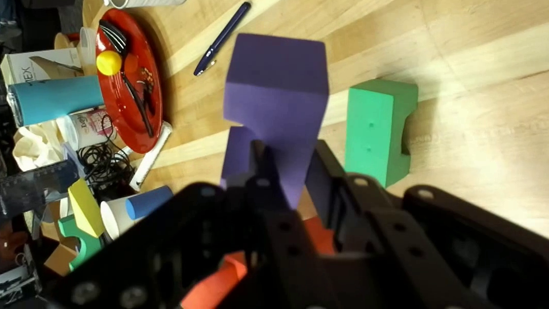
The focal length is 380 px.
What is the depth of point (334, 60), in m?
0.34
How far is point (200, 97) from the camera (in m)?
0.52
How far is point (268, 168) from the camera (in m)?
0.14
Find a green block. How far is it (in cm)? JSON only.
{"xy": [369, 137], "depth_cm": 28.6}
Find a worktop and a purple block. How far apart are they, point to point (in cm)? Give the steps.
Worktop: at (484, 42), depth ≈ 24.5 cm
Purple block: at (279, 103), depth ≈ 14.7 cm
Offset across the image ≈ 15.4 cm
Depth offset = 24.5 - 14.7 = 9.8 cm
Straight-line distance = sqrt(offset across the image^2 + depth offset^2) = sqrt(15.4^2 + 9.8^2) = 18.3 cm
